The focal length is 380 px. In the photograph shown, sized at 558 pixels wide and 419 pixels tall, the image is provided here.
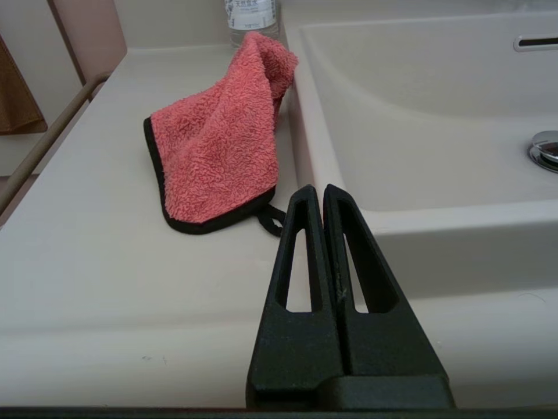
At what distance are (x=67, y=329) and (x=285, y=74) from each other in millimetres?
244

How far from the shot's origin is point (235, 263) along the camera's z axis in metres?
0.24

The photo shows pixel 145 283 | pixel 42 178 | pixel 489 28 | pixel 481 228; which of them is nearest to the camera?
pixel 481 228

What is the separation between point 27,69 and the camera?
56.0 centimetres

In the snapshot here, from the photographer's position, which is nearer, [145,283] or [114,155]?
[145,283]

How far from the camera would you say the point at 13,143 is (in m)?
0.66

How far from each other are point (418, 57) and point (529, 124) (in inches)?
6.17

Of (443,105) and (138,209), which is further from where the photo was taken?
(443,105)

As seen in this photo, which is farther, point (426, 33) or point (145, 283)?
point (426, 33)

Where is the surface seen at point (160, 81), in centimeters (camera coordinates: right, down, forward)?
(-14.9, -16.1, 47.8)

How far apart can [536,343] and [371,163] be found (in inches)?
9.27

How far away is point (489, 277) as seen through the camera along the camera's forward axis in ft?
0.64

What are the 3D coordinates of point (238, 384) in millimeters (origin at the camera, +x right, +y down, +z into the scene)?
(-20, 86, 183)

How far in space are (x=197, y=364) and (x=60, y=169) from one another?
232 mm

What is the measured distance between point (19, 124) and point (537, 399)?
73.2 cm

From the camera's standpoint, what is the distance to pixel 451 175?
0.38 m

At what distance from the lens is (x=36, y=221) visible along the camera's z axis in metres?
0.28

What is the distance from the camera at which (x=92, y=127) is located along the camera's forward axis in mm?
383

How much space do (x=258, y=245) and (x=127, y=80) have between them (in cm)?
34.9

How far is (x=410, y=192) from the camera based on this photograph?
0.36 meters

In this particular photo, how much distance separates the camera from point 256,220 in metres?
0.27

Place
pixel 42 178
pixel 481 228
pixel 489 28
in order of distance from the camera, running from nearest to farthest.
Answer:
1. pixel 481 228
2. pixel 42 178
3. pixel 489 28

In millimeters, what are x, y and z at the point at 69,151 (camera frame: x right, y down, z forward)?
(-193, -54, 349)
